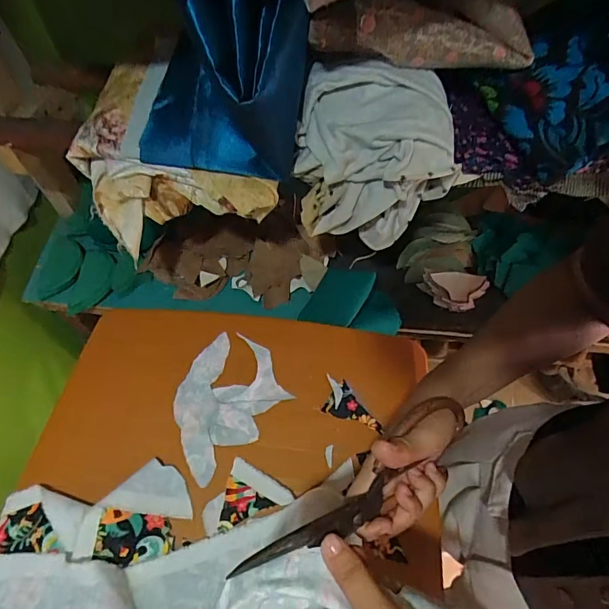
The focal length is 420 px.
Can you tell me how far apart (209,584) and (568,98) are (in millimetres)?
648

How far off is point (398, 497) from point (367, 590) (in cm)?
8.7

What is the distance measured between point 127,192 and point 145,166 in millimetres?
46

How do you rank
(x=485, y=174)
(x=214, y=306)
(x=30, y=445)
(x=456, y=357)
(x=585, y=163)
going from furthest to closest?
(x=30, y=445) → (x=214, y=306) → (x=485, y=174) → (x=585, y=163) → (x=456, y=357)

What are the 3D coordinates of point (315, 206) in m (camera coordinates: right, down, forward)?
(0.013, -0.125, 0.541)

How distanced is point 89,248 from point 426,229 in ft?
1.987

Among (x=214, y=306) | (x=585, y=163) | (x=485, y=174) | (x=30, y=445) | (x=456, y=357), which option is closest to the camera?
(x=456, y=357)

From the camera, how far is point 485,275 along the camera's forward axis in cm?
73.5

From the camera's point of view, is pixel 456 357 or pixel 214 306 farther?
pixel 214 306

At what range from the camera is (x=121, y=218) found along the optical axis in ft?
1.790

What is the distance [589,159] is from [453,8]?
21.6 centimetres

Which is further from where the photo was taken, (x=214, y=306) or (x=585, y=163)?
(x=214, y=306)

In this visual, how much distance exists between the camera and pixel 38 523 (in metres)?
0.473

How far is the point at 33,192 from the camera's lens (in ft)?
2.645

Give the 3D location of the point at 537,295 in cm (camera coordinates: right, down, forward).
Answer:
(20.7, -0.8, 37.7)

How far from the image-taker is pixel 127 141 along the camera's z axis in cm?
49.4

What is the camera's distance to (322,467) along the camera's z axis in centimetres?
50.2

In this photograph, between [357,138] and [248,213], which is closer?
[357,138]

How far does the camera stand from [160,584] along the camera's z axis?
0.442 m

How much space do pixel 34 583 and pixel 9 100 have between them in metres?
0.660

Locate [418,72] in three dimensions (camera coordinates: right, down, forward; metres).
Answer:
(0.130, -0.264, 0.484)

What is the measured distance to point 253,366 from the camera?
0.564 meters

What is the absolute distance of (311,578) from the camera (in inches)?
10.12
